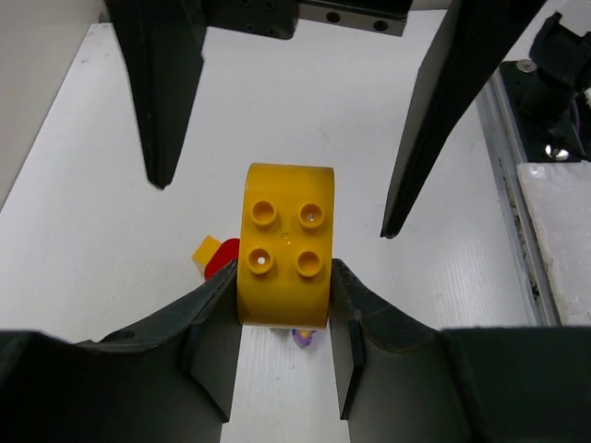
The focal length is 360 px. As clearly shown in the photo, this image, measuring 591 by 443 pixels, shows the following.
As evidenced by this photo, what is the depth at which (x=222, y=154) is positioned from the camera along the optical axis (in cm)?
53.5

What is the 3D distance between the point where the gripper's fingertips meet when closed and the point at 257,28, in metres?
0.105

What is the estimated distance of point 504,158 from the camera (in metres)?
0.499

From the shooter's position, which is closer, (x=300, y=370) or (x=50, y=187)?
(x=300, y=370)

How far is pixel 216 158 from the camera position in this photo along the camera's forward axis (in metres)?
0.532

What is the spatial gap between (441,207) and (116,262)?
42.9cm

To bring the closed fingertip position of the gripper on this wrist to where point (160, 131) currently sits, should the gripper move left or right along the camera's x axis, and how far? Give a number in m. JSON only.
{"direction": "left", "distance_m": 0.045}

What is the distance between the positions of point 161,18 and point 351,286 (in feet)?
0.349

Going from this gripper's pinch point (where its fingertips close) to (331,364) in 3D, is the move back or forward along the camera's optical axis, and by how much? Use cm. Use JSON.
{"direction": "forward", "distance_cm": 24.3}

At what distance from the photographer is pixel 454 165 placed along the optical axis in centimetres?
49.9

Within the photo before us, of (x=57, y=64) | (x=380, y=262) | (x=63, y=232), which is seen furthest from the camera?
(x=57, y=64)

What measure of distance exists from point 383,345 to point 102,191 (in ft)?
1.804

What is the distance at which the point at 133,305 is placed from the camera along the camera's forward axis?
0.437 meters

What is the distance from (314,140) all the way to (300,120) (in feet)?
0.150

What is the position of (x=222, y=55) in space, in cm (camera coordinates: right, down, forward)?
(-13.5, -30.2, 63.6)

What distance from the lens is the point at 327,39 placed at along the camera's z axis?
0.638m

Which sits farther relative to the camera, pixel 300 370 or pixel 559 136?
pixel 559 136

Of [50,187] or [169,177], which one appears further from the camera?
[50,187]

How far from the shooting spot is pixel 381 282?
0.431 m

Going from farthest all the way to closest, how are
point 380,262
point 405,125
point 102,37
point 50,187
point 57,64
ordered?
point 102,37
point 57,64
point 50,187
point 380,262
point 405,125

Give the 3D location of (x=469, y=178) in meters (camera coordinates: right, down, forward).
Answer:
(0.233, -0.065, 0.487)

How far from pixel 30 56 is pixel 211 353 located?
0.690 metres

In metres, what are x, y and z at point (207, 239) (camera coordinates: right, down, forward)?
(-0.101, 0.014, 0.401)

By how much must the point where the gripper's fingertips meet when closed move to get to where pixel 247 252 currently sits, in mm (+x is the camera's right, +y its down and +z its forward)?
(-11, -8, -28)

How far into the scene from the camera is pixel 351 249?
453mm

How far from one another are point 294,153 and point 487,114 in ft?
0.967

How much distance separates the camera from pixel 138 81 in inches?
4.76
